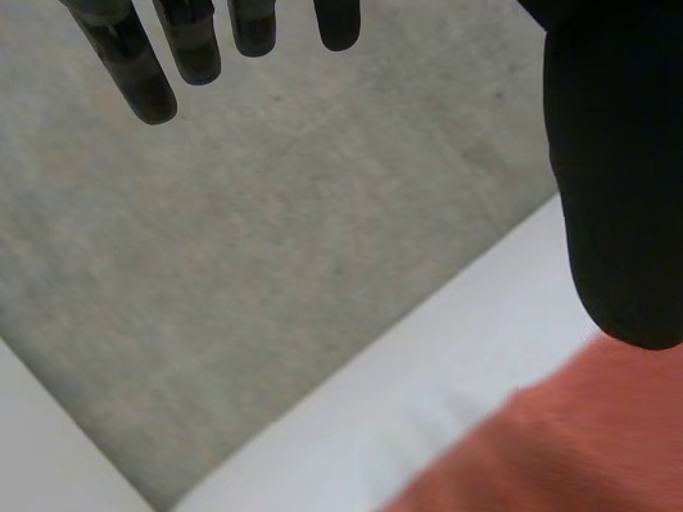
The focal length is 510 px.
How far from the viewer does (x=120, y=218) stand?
2.006 feet

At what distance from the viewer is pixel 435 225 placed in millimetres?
650

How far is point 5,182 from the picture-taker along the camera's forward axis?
0.596 meters

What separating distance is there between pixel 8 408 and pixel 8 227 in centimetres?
20.8

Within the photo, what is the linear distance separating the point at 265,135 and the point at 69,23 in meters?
0.259

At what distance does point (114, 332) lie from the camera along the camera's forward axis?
62.1cm

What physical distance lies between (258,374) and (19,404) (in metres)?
0.258

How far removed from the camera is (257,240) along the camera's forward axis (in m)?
0.629

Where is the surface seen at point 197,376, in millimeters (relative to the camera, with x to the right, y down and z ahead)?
(-179, 150, 634)

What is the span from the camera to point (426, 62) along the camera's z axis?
635 mm

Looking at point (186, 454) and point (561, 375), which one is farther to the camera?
point (186, 454)

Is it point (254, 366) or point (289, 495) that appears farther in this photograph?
point (254, 366)

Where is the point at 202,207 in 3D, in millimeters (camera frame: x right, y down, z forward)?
(-170, -60, 620)

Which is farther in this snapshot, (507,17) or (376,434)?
(507,17)

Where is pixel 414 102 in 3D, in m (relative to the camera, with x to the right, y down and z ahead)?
(0.093, -0.197, 0.637)

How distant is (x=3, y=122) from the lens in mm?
591

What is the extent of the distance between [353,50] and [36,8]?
14.75 inches

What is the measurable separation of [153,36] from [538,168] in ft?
1.680

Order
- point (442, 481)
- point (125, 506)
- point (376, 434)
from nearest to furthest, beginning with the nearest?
point (442, 481) < point (376, 434) < point (125, 506)

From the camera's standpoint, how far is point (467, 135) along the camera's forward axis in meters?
0.646

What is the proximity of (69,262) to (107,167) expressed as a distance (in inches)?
4.82

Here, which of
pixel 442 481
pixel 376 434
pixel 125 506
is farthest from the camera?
pixel 125 506

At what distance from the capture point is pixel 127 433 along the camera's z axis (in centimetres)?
63.1
